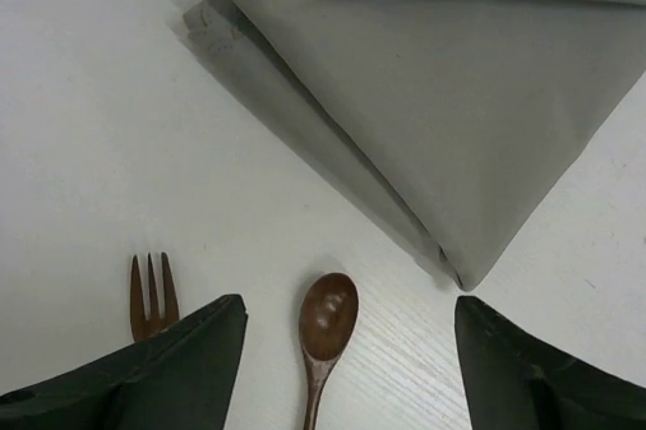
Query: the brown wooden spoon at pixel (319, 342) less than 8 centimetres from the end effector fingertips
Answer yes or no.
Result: no
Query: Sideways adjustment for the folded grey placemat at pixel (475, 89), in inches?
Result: 2.8 inches right
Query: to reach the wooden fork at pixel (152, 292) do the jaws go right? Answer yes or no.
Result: no
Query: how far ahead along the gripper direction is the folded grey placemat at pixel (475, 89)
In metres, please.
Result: 0.207 metres
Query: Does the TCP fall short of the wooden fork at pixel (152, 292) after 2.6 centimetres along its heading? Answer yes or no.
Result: yes
